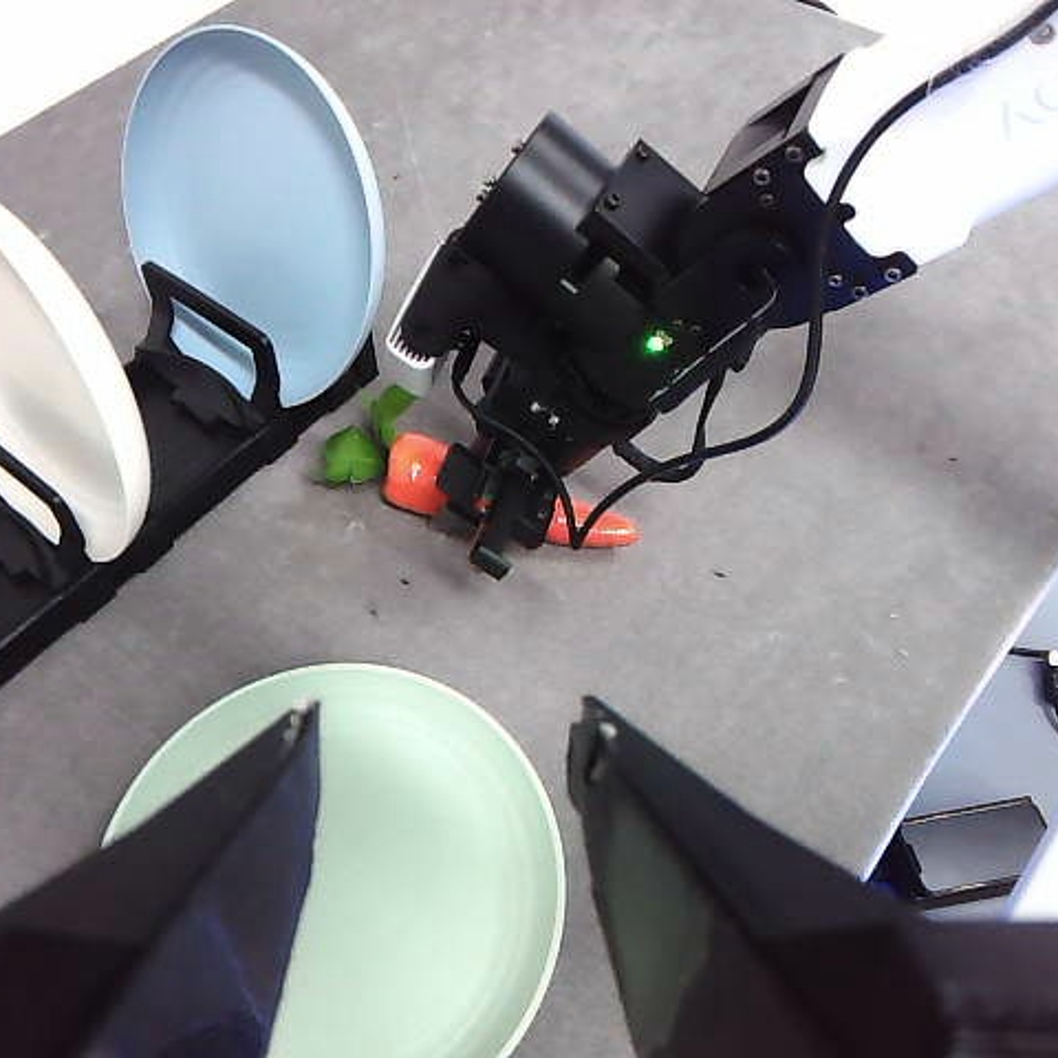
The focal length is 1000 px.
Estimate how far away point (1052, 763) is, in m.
1.276
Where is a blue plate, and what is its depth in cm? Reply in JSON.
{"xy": [258, 210], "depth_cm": 55.8}
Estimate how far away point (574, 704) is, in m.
0.492
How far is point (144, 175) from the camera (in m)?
0.568
